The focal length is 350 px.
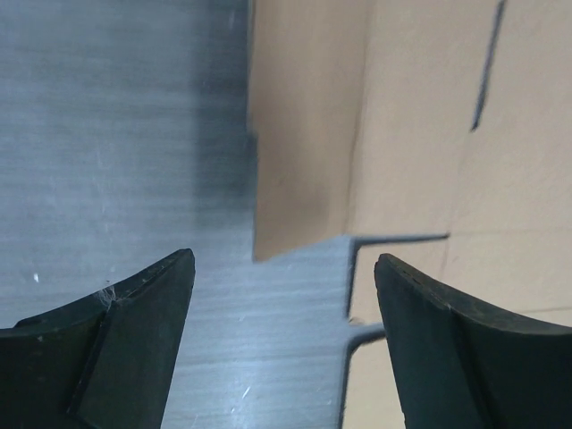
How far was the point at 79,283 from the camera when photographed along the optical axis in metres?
0.180

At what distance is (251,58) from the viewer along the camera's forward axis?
0.155m

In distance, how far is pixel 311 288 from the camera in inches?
8.00

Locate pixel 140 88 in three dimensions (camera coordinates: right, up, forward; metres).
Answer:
(-0.064, 0.056, 0.152)

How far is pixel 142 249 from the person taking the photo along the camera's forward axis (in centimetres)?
17.9

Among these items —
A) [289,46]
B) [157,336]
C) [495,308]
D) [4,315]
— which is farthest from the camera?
[4,315]

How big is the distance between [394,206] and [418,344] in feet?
0.337

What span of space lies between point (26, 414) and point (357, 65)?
0.546ft

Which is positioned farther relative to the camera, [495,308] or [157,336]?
[157,336]

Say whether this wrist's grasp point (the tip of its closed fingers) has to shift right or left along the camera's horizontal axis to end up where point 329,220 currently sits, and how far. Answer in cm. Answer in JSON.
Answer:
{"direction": "right", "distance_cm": 2.5}

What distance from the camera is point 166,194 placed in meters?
0.170

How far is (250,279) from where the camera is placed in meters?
0.195

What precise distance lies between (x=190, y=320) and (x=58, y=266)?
0.073 meters

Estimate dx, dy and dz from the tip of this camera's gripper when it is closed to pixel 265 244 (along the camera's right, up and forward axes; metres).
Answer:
(-0.009, 0.002, 0.037)

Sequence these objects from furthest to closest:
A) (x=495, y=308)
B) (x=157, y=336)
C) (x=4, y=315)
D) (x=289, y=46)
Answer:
(x=4, y=315) > (x=289, y=46) > (x=157, y=336) > (x=495, y=308)

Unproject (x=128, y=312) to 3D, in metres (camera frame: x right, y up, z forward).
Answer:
(-0.041, -0.025, 0.089)

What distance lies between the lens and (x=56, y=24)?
139 millimetres

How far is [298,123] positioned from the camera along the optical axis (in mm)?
168

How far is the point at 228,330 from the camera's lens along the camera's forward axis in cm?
20.4

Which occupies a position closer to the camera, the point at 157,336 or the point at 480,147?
the point at 157,336

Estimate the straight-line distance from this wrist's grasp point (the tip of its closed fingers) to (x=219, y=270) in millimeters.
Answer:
54

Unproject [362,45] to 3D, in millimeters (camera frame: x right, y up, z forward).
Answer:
(35, 79, 160)

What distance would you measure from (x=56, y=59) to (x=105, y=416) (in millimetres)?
139

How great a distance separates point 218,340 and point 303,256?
0.237ft

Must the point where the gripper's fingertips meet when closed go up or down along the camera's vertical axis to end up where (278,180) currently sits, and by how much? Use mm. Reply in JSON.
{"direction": "up", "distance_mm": 35}

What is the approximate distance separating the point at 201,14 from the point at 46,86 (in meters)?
0.072
